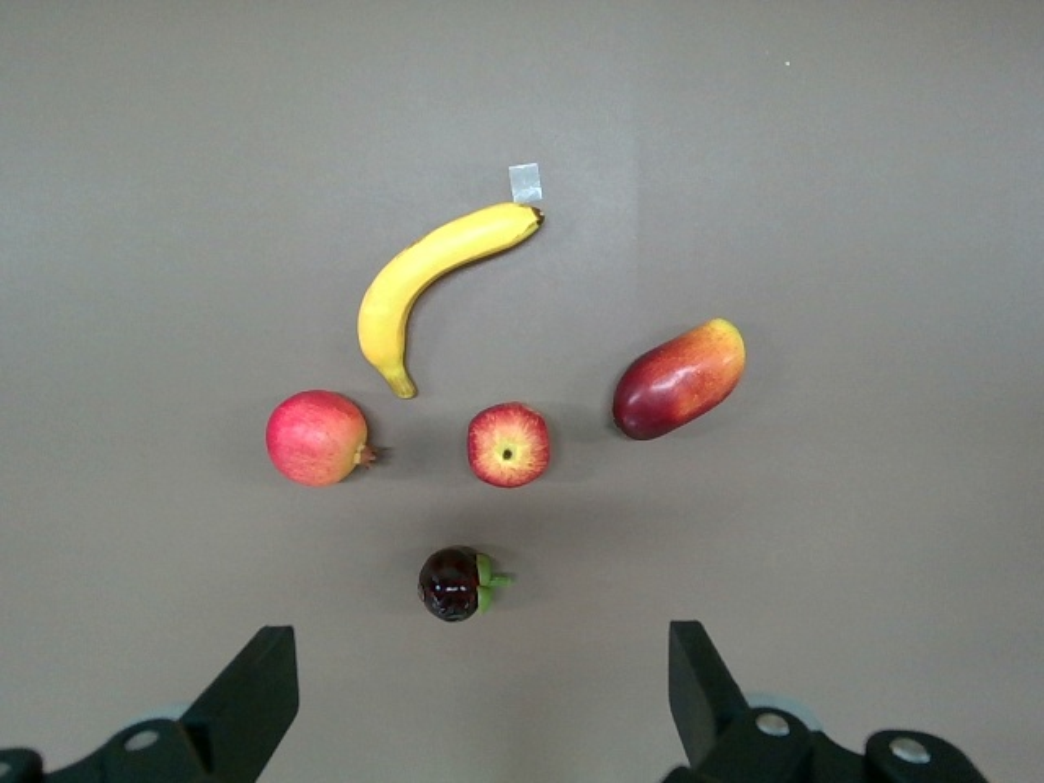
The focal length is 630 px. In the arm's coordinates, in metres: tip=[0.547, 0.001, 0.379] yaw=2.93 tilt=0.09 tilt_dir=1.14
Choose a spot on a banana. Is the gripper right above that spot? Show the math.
Banana: at (498, 227)
Going straight down, the gripper lands at: (523, 394)
Error right in the image: about -0.016 m
Error up in the image: about 0.137 m
Image right, in the arm's axes = (cos(yaw), sin(yaw)) = (cos(2.93), sin(2.93)) = (-0.978, 0.210)
Image up, in the arm's axes = (-sin(yaw), cos(yaw)) = (-0.210, -0.978)
Move = error right * image right + error up * image up = -0.016 * (-0.978, 0.210) + 0.137 * (-0.210, -0.978) = (-0.013, -0.137) m
Goal = tip + move = (0.547, 0.001) + (-0.013, -0.137) = (0.534, -0.136) m
Distance to move = sqrt((-0.013)^2 + (-0.137)^2) = 0.138 m
Lined up (within 0.02 m)? 0.138 >= 0.02, so no
